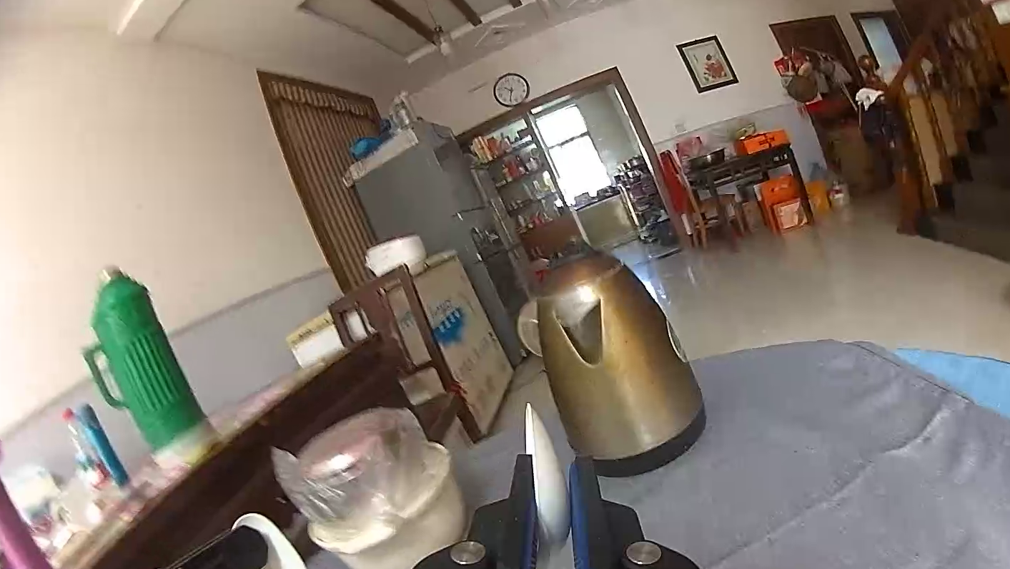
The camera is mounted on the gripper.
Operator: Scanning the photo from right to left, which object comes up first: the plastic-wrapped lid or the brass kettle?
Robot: the brass kettle
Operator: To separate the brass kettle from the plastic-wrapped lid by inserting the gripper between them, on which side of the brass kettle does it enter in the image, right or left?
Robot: left
